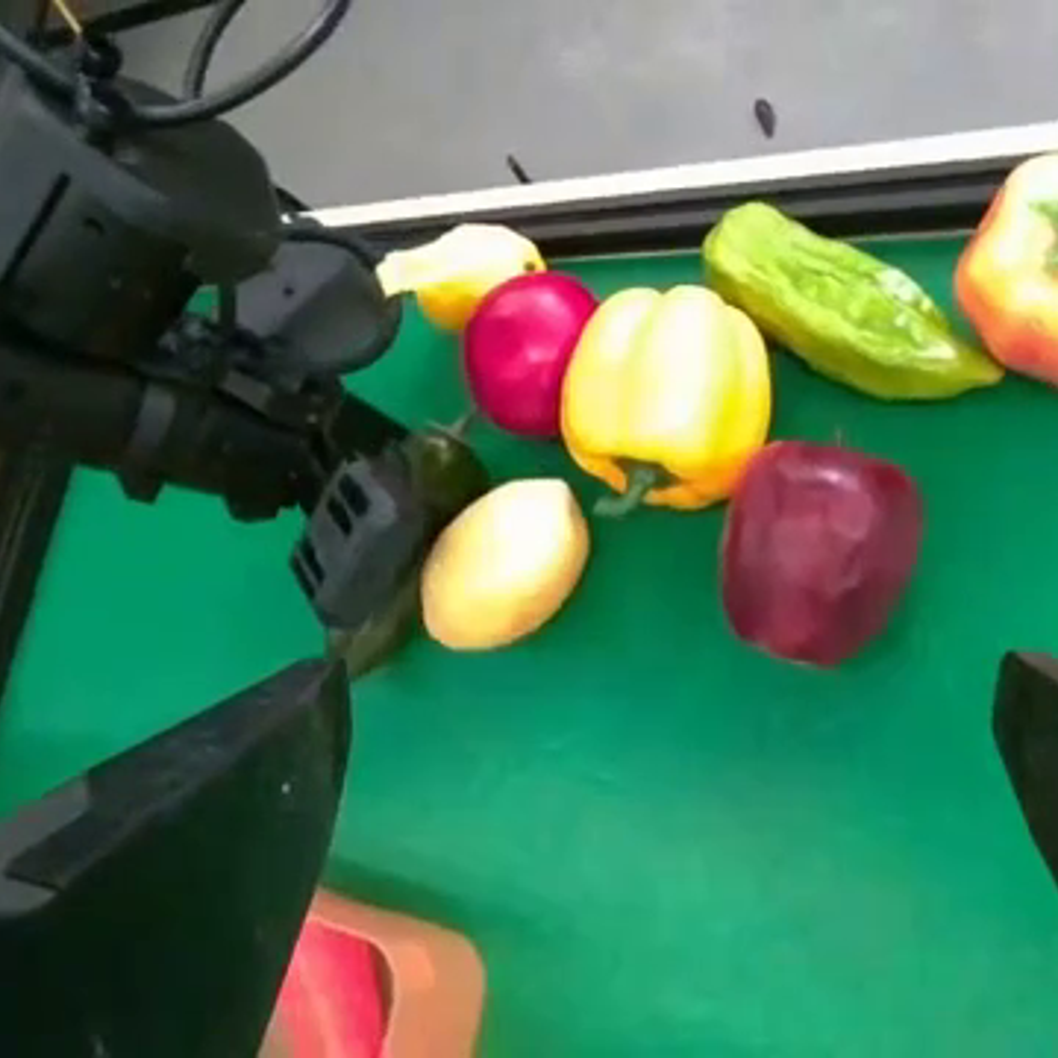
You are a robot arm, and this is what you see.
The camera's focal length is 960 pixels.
**To tow the dark red apple located at 824,551 over to the yellow pepper located at 665,389, which way should the robot drag it, right or left?
a: left b: right**
a

**Wedging a spacer between the dark red apple located at 824,551 and the yellow pepper located at 665,389, should it be placed just left or right of the yellow pepper located at 665,389 in the image?
a: right b: left**
a

**Where should a robot be, left or right of the light green vegetable located at 847,301, to pull it away from the side edge of the picture it's nearest?
a: left b: right**
a

